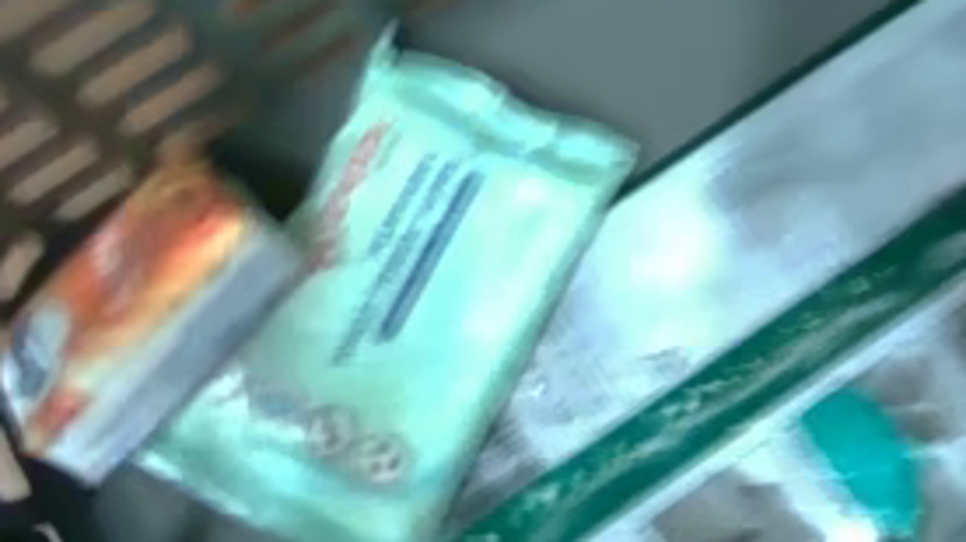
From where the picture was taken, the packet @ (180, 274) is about 10.6 inches away.
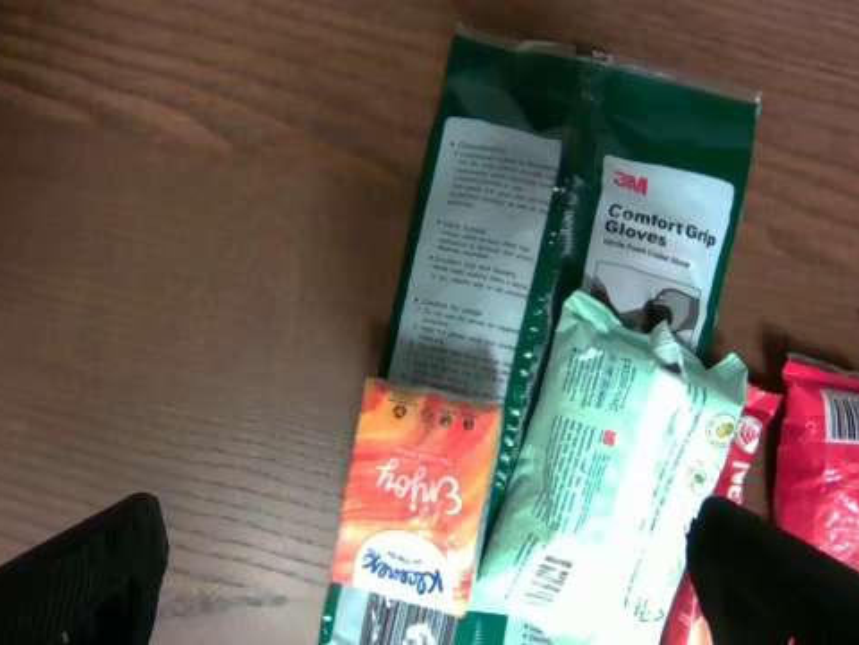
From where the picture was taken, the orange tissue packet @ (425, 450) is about 8.0 inches away.
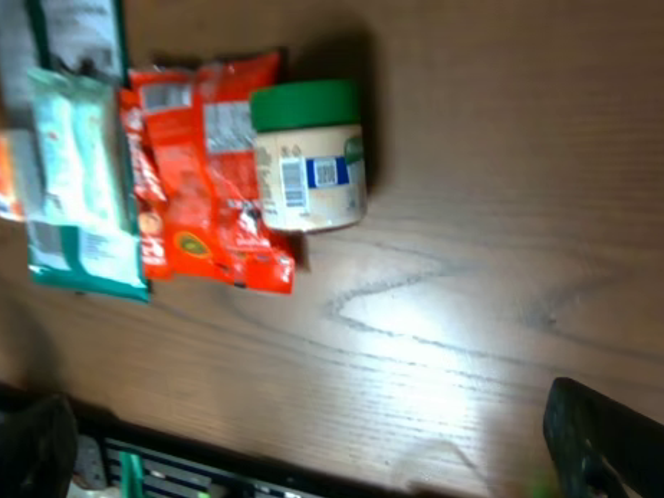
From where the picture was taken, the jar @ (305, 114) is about 10.0 inches away.
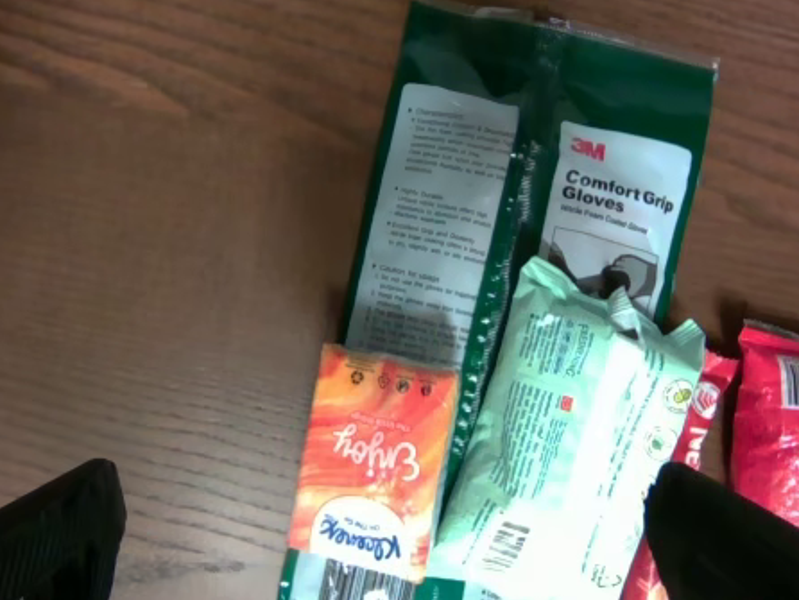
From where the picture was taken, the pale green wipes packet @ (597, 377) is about 8.4 inches away.
